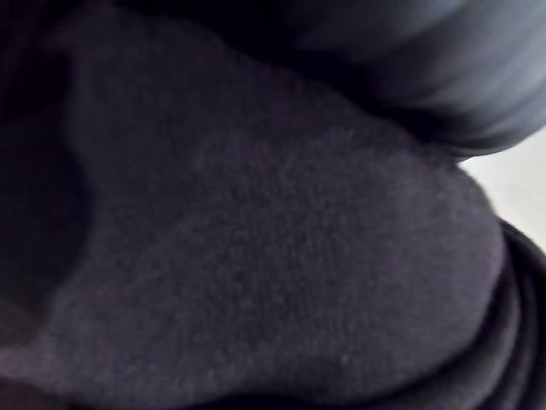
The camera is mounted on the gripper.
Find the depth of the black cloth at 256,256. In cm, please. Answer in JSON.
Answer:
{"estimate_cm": 5.7}
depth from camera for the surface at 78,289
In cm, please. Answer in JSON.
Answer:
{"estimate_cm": 5.0}
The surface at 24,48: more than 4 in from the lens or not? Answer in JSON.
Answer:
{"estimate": false}
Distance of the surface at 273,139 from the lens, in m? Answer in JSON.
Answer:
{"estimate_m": 0.062}
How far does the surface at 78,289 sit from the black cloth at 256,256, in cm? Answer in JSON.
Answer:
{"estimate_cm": 3.5}
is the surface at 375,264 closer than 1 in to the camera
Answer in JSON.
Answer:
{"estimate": false}
